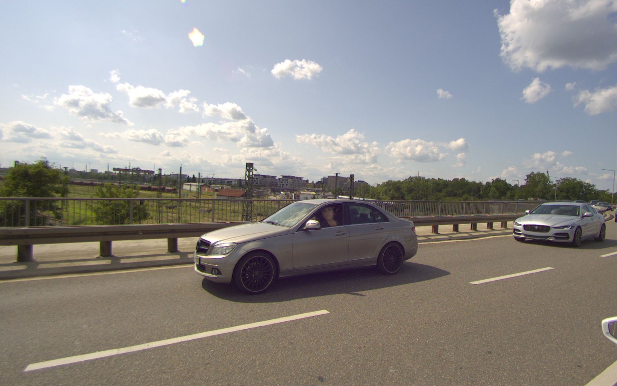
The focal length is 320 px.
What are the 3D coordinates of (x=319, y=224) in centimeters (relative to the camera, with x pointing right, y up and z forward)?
(15, -47, 545)

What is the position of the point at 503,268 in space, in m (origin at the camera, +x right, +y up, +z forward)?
(4.02, -1.46, 6.60)

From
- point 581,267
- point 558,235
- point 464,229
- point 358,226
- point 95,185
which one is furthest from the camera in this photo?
point 95,185

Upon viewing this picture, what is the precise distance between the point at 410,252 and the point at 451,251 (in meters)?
2.90

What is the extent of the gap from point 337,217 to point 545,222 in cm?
895

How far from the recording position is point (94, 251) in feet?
22.9

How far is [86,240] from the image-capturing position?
6396mm

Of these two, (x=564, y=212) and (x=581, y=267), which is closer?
(x=581, y=267)

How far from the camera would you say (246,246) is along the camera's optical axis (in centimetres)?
511

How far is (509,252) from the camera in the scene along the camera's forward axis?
8495mm

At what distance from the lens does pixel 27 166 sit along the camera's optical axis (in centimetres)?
3052

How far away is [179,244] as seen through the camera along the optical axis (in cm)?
789

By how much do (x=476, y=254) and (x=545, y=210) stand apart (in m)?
5.29

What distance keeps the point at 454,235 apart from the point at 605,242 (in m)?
4.92

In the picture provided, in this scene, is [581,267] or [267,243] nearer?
[267,243]

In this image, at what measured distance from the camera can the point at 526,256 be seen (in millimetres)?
7999

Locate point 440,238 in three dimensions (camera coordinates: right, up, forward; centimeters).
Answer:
(439, -142, 1075)

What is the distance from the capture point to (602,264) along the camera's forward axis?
23.9ft

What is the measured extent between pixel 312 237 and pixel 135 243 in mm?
5163

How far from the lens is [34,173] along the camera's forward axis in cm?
3044

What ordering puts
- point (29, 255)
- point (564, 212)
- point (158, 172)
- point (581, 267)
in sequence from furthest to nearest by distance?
1. point (158, 172)
2. point (564, 212)
3. point (581, 267)
4. point (29, 255)

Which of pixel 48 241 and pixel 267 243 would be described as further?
pixel 48 241

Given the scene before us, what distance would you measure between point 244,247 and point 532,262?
655cm
